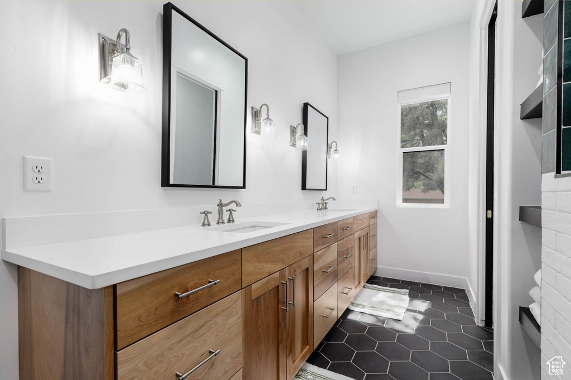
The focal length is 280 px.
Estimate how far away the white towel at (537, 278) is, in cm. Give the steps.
Endpoints: (538, 269), (538, 286)
Actual size: about 6.5 cm
Size in the image = 286 - 269 = 17 px
Distance = focal length * actual size / size in the image = 280 * 6.5 / 17 = 107.1 cm
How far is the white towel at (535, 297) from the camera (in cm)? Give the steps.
Endpoints: (538, 285), (538, 305)
Actual size: about 8.2 cm
Size in the image = 305 - 285 = 20 px
Distance = focal length * actual size / size in the image = 280 * 8.2 / 20 = 114.8 cm
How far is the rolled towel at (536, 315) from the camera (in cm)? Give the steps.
Endpoints: (529, 305), (540, 325)
Actual size: about 9.2 cm
Size in the image = sqrt((540 - 529)^2 + (325 - 305)^2) = 23 px
Distance = focal length * actual size / size in the image = 280 * 9.2 / 23 = 112.0 cm
